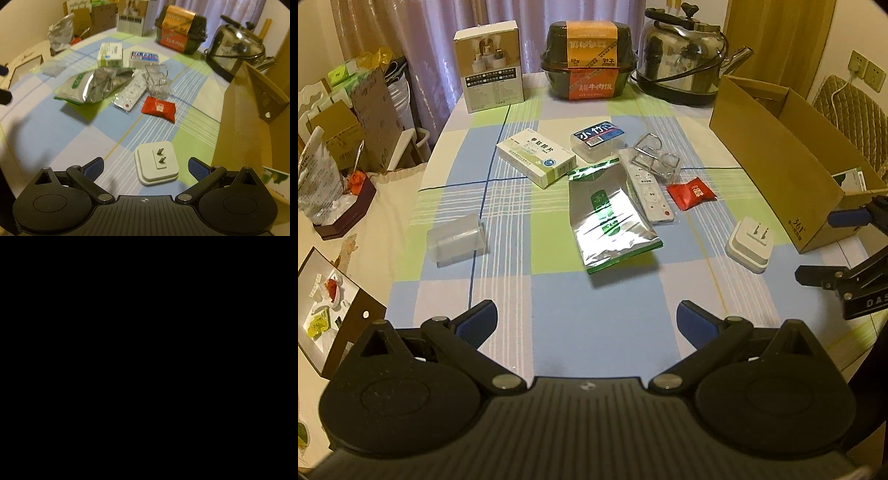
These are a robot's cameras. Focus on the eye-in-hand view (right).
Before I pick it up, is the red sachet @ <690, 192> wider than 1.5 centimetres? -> yes
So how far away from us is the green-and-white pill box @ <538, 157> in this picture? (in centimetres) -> about 40.3 centimetres
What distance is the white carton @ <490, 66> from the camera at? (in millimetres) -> about 465 millimetres
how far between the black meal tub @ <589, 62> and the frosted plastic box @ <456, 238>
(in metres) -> about 0.418 metres
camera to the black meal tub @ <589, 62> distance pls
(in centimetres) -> about 47.4 centimetres
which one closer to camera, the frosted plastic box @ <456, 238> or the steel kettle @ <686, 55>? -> the frosted plastic box
